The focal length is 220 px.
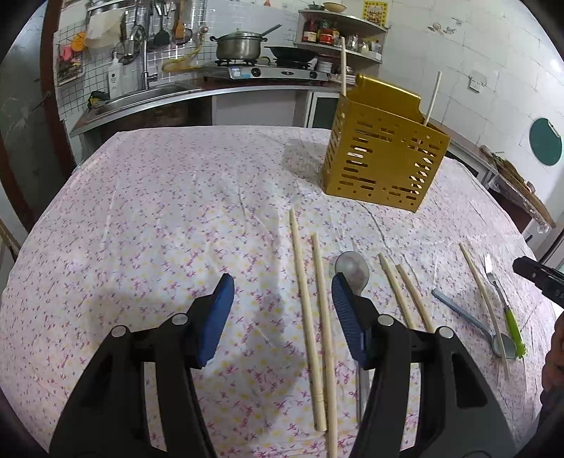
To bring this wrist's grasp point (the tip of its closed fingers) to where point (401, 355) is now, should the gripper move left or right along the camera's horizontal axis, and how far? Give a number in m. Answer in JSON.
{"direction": "right", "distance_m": 0.038}

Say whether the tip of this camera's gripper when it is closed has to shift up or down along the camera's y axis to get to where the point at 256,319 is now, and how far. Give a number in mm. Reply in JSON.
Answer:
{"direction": "down", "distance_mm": 40}

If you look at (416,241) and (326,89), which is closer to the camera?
(416,241)

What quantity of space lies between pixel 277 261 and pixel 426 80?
1.91 m

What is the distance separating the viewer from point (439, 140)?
0.21 meters

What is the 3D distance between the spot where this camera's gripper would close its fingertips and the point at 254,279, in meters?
0.06

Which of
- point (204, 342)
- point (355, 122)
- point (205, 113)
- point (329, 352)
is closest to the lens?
point (204, 342)

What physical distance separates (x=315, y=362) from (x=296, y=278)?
78mm

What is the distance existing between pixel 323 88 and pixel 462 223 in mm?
1204

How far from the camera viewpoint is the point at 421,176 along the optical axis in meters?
0.25

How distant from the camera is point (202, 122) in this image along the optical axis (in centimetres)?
91.0

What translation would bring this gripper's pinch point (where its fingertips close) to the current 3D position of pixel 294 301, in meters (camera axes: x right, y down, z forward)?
(0.011, 0.029, 0.046)

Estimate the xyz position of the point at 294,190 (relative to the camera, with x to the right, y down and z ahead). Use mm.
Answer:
(16, -45, 283)

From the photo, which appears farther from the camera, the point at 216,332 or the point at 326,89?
the point at 326,89

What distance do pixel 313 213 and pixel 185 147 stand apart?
26.0cm

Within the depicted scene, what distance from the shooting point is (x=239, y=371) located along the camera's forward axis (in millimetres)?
127

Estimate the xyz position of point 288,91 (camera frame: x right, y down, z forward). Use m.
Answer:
(0.039, -0.763, 1.080)

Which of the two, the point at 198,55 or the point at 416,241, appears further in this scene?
the point at 198,55

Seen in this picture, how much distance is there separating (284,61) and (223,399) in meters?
1.53

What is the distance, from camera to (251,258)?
20.1 cm

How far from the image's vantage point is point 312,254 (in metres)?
0.21

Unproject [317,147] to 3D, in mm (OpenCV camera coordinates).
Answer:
(68, -147, 392)

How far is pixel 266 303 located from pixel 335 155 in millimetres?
195

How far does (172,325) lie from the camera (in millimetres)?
68

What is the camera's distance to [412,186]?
0.879ft

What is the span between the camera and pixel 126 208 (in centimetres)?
22.1

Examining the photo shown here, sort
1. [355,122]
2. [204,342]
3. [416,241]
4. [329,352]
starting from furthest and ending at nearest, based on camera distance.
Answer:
[416,241], [355,122], [329,352], [204,342]
